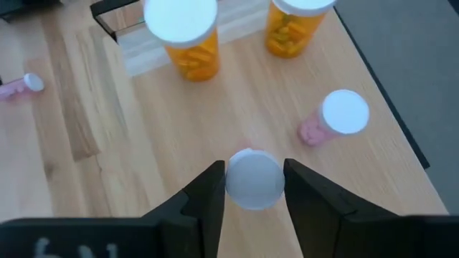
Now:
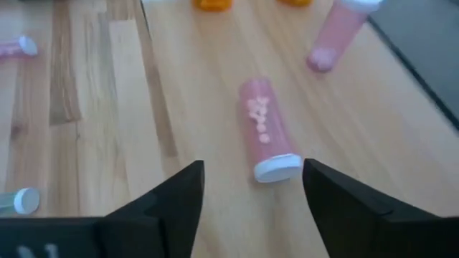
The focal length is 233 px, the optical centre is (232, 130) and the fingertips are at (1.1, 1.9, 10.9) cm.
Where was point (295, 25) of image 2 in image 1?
[287, 80]
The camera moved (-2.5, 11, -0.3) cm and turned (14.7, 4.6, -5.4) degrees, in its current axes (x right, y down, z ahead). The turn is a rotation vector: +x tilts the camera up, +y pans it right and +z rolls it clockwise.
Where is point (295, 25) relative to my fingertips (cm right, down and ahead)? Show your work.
Match in image 1: (287, 80)
Lens distortion: small
With the camera's turn undone = (287, 80) rotated by (-14.7, -4.6, 5.4) degrees = (268, 145)
Parallax in y = 145 - 25 = 120 px
Pixels from centre = 145 - 130 = 15 px
Depth = (focal length × move down - pixels from centre × move ahead) / parallax = (233 × 11 - 15 × (-0.3)) / 120 = (2563 - (-4.5)) / 120 = 2567.5 / 120 = 21.4 cm
Right of the camera = (x - centre x) × depth / focal length = (295 - 232) × 21.4 / 233 = 5.8 cm
Down from the camera = (y - centre y) × depth / focal length = (25 - 130) × 21.4 / 233 = -9.6 cm
Offset = (right, down, depth) - fingertips = (5.8, -9.6, 21.4) - (1.1, 1.9, 10.9) = (4.7, -11.5, 10.5) cm
Between the fingers? no
